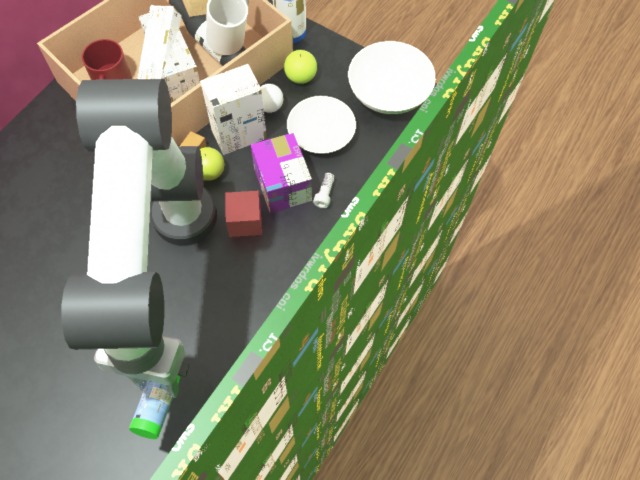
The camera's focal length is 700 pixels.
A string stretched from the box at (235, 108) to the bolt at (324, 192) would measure 0.23 meters.
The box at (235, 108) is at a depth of 1.29 meters.
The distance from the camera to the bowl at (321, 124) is 1.43 meters.
